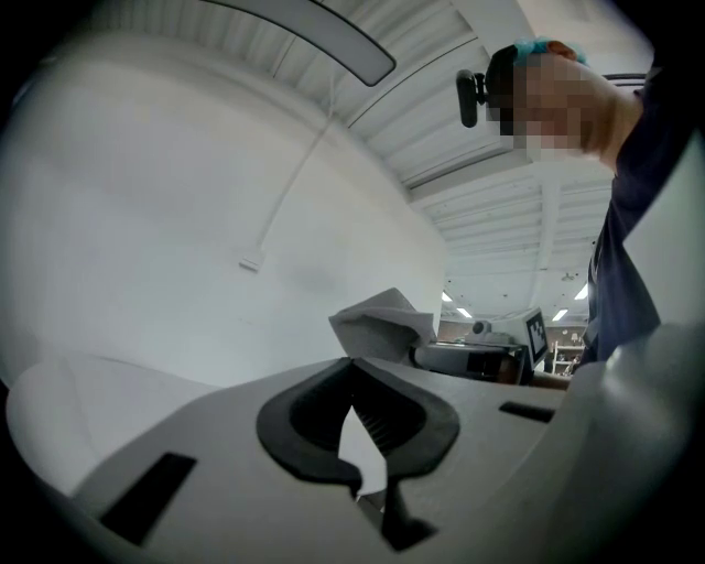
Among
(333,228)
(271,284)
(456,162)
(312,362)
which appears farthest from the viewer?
(456,162)

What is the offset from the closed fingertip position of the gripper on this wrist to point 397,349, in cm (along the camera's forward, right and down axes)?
(7.7, 4.5, 3.2)

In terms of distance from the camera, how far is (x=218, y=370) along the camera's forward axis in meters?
0.522

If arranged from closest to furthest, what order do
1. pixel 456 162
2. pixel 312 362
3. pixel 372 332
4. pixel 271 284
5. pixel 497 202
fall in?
pixel 372 332
pixel 271 284
pixel 312 362
pixel 456 162
pixel 497 202

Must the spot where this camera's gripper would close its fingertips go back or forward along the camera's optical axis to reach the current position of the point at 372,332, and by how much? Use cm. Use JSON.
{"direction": "forward", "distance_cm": 7.1}

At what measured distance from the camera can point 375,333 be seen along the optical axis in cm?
18.2

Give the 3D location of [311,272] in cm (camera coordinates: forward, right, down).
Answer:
(81.8, -20.9, -3.0)

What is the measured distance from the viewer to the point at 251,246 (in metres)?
0.649

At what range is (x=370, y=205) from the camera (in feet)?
3.638

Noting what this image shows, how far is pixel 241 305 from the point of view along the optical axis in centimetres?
61.2

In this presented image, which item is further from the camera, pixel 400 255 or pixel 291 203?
pixel 400 255

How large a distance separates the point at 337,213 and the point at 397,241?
559 mm

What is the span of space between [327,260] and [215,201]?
1.985ft

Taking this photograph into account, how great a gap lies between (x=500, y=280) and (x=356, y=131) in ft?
10.173

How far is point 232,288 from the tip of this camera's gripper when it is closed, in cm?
69.6

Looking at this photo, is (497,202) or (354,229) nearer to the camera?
(354,229)

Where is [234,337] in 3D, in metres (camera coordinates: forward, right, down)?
(0.581, -0.492, 0.245)

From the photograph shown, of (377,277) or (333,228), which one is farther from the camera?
(377,277)

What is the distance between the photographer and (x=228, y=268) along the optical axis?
58.7cm

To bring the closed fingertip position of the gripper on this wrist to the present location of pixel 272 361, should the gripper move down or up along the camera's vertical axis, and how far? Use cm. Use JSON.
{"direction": "down", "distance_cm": 32.8}

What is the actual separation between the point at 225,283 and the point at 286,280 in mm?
267

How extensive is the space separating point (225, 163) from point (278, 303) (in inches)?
27.75

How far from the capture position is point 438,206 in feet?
4.943

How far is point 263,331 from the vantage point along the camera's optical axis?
0.661m

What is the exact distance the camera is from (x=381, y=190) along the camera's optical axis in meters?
1.197

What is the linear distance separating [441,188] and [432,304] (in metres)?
1.095

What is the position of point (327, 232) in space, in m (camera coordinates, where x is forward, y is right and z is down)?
(0.889, -0.138, -0.252)
